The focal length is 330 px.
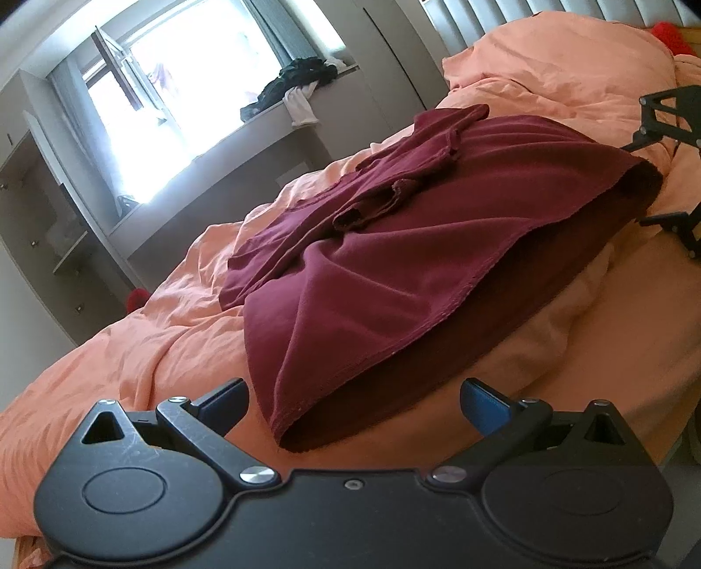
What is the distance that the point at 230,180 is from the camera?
6.617 ft

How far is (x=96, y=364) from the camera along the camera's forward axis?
0.481m

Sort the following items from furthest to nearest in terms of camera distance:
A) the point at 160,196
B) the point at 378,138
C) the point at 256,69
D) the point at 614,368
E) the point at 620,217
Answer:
the point at 256,69
the point at 378,138
the point at 160,196
the point at 620,217
the point at 614,368

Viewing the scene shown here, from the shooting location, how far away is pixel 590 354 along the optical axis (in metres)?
0.166

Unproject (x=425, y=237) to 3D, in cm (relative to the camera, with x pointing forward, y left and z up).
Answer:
(19.2, -4.1, 3.9)

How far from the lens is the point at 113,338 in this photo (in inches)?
23.97

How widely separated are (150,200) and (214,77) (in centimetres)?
136.8

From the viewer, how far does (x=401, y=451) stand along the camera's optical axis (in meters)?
0.150

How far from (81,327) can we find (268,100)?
1.759m

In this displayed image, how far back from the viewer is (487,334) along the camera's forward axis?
0.517ft

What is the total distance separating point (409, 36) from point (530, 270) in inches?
87.18

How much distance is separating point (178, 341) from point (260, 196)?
2.102 meters

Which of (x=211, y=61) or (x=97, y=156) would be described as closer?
(x=97, y=156)

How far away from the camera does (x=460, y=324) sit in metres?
0.159

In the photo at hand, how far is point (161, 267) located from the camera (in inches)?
75.91

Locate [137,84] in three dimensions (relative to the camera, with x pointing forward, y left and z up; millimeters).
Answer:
(1579, 1620, 1614)

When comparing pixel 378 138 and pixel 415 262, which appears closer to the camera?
pixel 415 262

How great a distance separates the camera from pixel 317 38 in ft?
5.407

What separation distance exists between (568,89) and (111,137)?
270.3 centimetres

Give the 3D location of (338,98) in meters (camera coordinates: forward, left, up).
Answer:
(1.600, 0.106, 1.167)

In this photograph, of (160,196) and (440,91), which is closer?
(160,196)

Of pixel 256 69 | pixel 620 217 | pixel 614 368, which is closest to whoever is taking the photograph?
pixel 614 368

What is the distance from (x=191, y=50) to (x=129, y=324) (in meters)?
2.556
